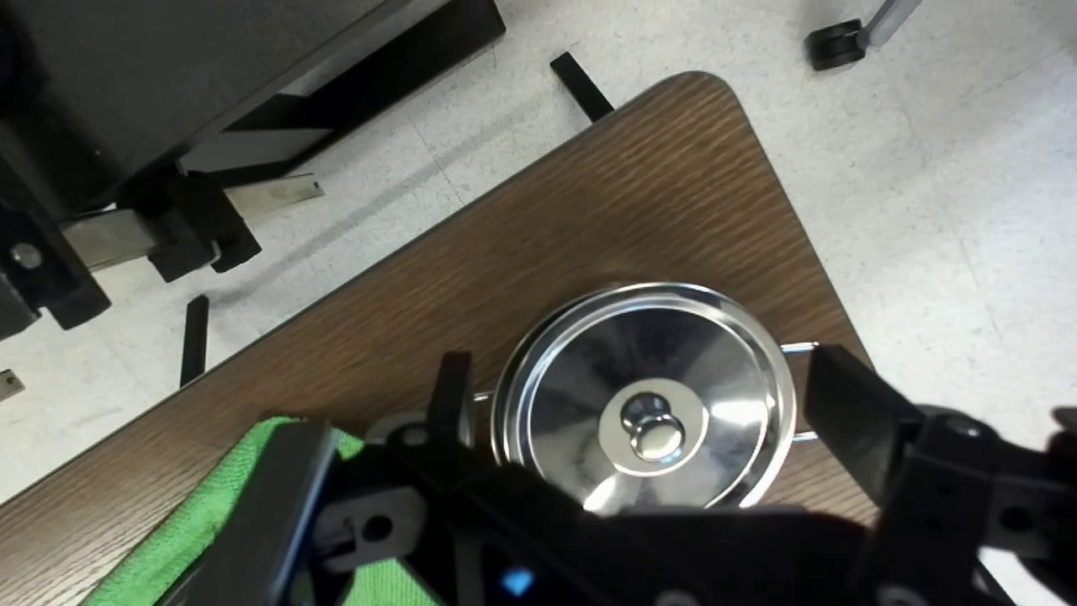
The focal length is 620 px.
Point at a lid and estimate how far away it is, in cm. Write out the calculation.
Position in the image: (590, 363)
Opposite edges: (491, 406), (794, 389)
Size in pixels = √((794 − 491)² + (406 − 389)²) = 303 px
Actual size ≈ 10.5 cm
Depth = focal length × actual size / size in pixels = 620 × 10.5 / 303 = 21.5 cm
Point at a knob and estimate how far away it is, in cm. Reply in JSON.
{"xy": [656, 434], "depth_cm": 20.8}
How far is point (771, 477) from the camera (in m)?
0.22
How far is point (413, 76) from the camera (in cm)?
83.2
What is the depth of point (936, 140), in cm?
89.3
